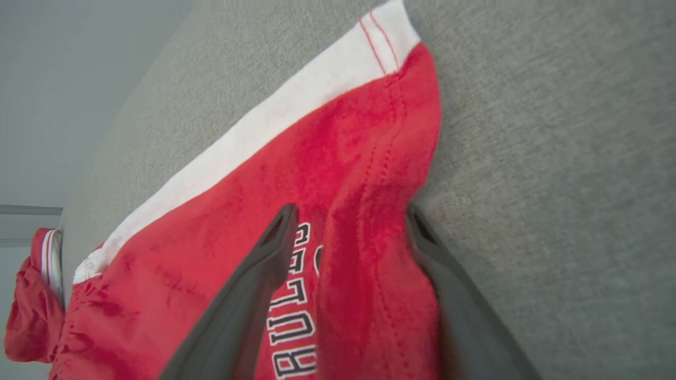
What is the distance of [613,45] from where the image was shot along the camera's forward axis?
0.069 meters

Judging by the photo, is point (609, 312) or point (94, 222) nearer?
point (609, 312)

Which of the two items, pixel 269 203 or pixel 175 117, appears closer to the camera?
pixel 269 203

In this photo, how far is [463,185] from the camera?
8.8 cm

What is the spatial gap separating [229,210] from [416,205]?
8.8 cm

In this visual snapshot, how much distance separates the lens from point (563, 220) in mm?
73

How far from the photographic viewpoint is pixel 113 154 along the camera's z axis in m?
0.288

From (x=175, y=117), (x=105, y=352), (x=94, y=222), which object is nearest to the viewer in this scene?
(x=105, y=352)

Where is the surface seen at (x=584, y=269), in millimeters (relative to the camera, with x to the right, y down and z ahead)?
(68, 23, 70)

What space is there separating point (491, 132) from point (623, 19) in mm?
46

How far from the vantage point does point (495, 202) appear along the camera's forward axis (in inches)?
3.25

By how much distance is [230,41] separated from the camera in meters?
0.173

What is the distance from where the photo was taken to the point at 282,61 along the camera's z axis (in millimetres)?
140

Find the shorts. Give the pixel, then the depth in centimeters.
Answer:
[317, 159], 10.8 centimeters

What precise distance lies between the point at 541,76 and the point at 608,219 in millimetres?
46

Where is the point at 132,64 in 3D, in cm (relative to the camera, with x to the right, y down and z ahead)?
(-44.2, -26.7, 53.9)

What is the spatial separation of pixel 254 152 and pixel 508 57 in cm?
10.7

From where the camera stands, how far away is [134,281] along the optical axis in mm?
165
